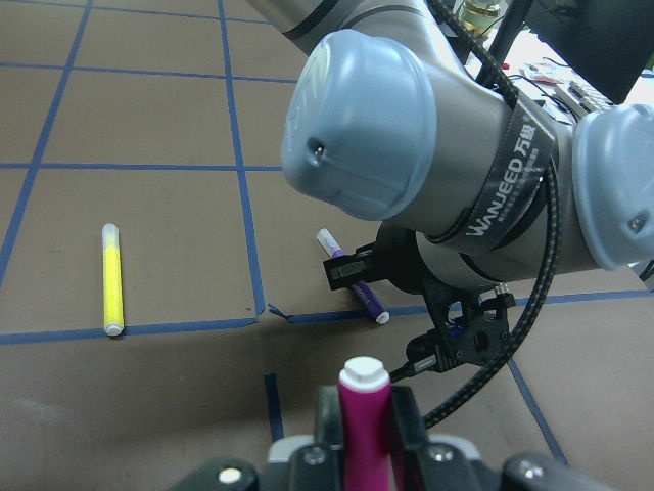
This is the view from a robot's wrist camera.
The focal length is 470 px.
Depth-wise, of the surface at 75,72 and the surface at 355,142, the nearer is the surface at 355,142.
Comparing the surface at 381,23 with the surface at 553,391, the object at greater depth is the surface at 553,391.
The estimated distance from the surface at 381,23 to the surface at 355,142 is 9.9 cm.
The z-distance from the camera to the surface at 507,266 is 25.6 cm.
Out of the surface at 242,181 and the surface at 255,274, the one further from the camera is the surface at 242,181.
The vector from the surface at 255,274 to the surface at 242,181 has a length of 15.4 cm.
